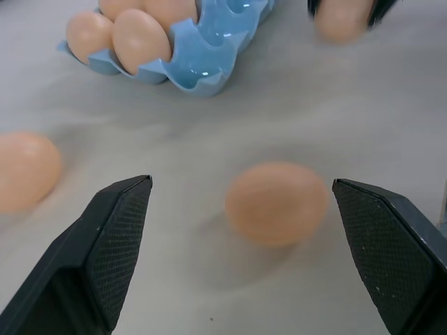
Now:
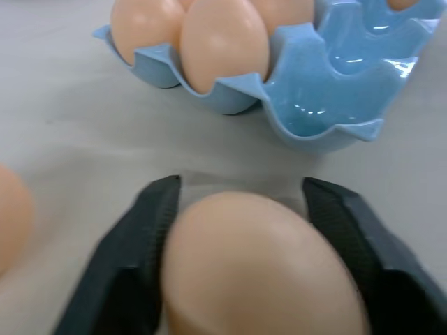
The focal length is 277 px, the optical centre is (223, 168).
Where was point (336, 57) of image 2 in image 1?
[216, 34]
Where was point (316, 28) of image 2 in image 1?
[198, 19]
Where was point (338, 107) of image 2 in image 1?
[215, 67]
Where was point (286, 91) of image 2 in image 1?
[183, 64]
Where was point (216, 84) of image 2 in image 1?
[139, 69]
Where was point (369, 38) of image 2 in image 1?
[234, 16]
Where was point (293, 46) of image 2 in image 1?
[180, 37]
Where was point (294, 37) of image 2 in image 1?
[180, 31]
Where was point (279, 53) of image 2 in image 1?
[174, 42]
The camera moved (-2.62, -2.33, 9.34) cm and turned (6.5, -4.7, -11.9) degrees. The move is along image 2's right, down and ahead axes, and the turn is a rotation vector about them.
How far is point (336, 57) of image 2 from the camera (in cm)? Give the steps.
In image 1: (216, 34)
Lens distortion: small
Corrected for the turn = (216, 34) rotated by (-6.5, 4.7, 11.9) degrees = (262, 74)
Disparity in x = 262 - 336 = -74 px
Pixels from centre = 262 - 223 = 39 px
Depth = (focal length * move right - pixels from centre * move ahead) / disparity = (277 * (-2.62) - 39 * 9.34) / (-74) = (-725.74 - 364.26) / (-74) = -1090 / (-74) = 14.7 cm
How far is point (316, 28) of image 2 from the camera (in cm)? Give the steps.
In image 1: (198, 19)
Lens distortion: small
Corrected for the turn = (198, 19) rotated by (-6.5, 4.7, 11.9) degrees = (248, 58)
Disparity in x = 248 - 316 = -68 px
Pixels from centre = 248 - 223 = 25 px
Depth = (focal length * move right - pixels from centre * move ahead) / disparity = (277 * (-2.62) - 25 * 9.34) / (-68) = (-725.74 - 233.5) / (-68) = -959.24 / (-68) = 14.1 cm
